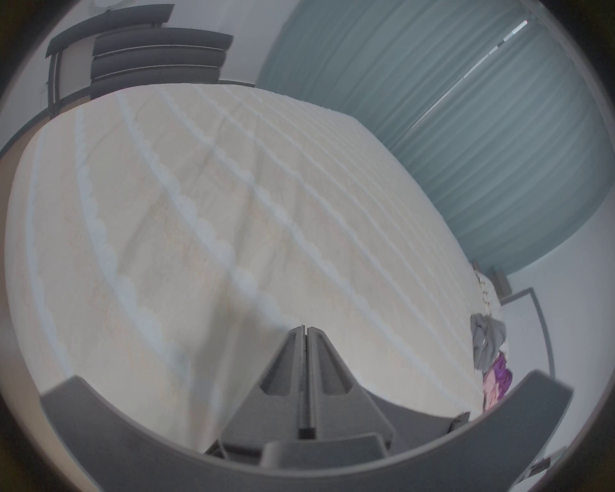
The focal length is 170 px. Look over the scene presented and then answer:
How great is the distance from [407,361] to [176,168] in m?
0.366

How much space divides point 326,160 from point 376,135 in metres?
1.247

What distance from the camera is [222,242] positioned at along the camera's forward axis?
0.427 feet

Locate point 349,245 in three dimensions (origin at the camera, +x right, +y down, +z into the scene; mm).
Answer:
(57, 0, 217)

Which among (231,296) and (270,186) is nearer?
(231,296)

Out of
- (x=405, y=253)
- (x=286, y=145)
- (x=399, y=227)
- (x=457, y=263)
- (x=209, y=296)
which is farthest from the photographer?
(x=457, y=263)

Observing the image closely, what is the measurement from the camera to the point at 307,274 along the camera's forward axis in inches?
6.33

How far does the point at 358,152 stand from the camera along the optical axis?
1.522ft

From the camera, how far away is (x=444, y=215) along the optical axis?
3.826ft

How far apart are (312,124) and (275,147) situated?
0.806ft

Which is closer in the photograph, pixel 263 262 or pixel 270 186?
pixel 263 262

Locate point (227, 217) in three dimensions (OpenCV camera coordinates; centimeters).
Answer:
(-7.3, -2.7, 14.2)

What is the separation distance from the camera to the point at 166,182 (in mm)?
122

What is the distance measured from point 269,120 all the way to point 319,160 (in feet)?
0.442

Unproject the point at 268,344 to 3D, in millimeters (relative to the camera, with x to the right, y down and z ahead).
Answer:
(-29, 75, 113)

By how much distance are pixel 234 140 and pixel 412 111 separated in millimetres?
1440

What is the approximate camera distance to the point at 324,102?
1.202 metres

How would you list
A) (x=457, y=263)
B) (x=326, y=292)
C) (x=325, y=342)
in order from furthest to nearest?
(x=457, y=263), (x=326, y=292), (x=325, y=342)

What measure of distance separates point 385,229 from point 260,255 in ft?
0.818

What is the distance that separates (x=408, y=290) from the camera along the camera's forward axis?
0.250m

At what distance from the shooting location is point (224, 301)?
0.365 feet

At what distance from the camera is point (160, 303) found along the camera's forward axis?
0.285ft

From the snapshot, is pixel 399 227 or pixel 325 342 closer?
pixel 325 342
